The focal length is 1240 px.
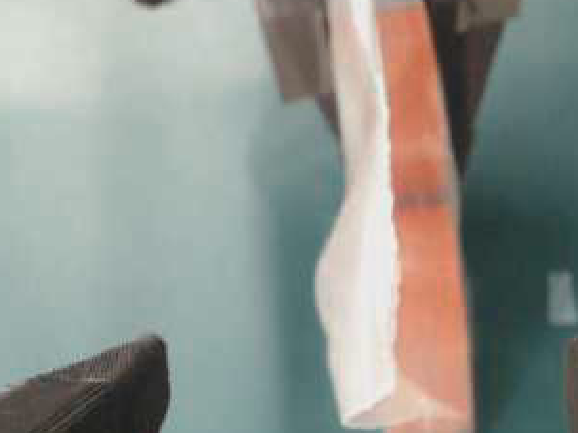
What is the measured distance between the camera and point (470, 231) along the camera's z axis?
0.429 meters

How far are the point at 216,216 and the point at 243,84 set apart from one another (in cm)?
5.1

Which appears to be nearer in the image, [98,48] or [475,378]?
[475,378]

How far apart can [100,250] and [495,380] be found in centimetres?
14.6

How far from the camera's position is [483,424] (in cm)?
40.3

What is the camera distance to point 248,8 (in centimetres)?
47.0

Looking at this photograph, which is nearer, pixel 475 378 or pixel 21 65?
pixel 475 378

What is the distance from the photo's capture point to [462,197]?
43.4 centimetres

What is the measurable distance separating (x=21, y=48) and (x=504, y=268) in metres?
0.198

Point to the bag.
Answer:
(407,231)

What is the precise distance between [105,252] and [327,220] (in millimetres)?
79

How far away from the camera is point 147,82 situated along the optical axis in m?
0.465

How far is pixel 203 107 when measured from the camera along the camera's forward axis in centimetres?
45.8

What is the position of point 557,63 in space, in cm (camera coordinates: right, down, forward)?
(9.7, -5.5, 44.7)

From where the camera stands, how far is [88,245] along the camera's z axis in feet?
1.461

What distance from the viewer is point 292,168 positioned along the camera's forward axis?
0.442 m

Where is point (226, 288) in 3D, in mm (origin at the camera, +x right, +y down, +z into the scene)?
(-22, 25, 432)
